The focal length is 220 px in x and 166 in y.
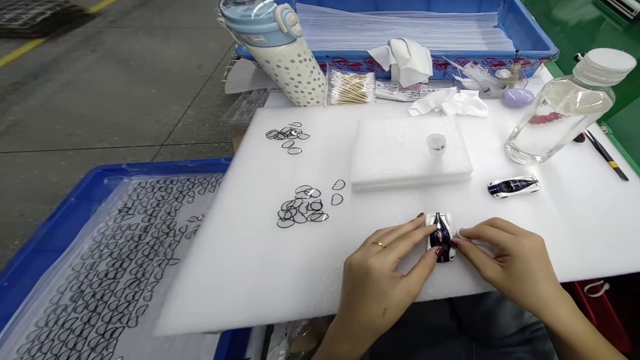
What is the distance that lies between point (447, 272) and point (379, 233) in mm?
93

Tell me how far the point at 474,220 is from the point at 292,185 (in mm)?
243

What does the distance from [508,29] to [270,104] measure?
59.7 centimetres

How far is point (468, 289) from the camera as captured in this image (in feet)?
0.634

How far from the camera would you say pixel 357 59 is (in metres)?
0.380

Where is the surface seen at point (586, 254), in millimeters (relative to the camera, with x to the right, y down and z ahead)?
(277, 120, 147)

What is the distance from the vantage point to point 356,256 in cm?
21.3

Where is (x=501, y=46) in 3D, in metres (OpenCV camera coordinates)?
(0.376, -0.415, 0.366)

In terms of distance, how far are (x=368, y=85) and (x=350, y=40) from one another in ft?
0.863

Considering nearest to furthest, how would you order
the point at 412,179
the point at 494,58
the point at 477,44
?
1. the point at 412,179
2. the point at 494,58
3. the point at 477,44

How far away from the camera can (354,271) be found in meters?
0.201

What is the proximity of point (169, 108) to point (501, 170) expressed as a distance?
205.9 cm

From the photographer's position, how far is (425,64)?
320 millimetres

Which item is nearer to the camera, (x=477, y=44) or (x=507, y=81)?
(x=507, y=81)

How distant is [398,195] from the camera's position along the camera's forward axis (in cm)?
27.8

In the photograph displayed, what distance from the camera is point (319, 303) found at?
0.256 m

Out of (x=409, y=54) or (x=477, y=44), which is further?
(x=477, y=44)

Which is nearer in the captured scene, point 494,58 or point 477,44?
point 494,58

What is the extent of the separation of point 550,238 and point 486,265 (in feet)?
0.337

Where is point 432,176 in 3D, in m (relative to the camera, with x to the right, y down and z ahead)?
(0.123, -0.004, 0.239)

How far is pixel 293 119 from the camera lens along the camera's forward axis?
418 mm

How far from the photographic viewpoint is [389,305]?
0.183m

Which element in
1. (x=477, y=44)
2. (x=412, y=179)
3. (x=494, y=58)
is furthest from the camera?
(x=477, y=44)
